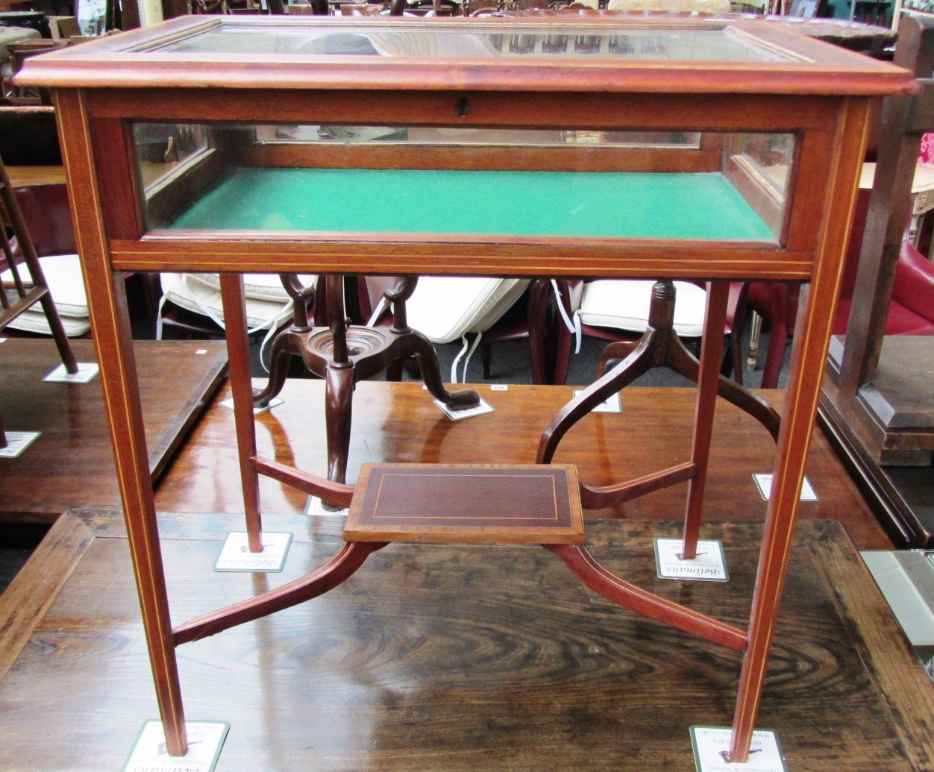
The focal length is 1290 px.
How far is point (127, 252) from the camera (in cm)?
89.4
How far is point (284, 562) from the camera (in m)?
1.283
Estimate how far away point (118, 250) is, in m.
0.894
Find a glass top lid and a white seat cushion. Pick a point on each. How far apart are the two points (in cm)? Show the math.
Glass top lid: pixel (468, 44), depth ≈ 95.2 cm
White seat cushion: pixel (213, 303), depth ≈ 191.0 cm
Difference across the image ≈ 39.7 cm
Depth difference = 191.0 - 95.2 = 95.8 cm
Distance = √(difference across the image² + depth difference²) = √(39.7² + 95.8²) = 103.7 cm
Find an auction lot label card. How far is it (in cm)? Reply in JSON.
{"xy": [253, 560], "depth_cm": 127.9}
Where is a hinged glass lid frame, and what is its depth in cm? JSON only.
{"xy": [473, 54], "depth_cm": 88.8}
